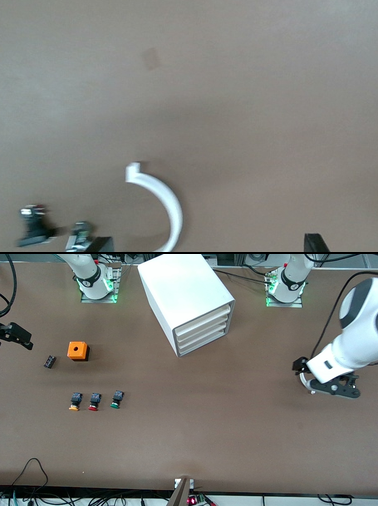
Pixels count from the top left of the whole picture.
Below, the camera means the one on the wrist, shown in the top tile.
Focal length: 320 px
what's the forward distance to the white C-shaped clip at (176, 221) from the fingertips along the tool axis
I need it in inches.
approx. 13.7 in

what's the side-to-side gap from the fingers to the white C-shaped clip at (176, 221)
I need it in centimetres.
left 7.9 cm

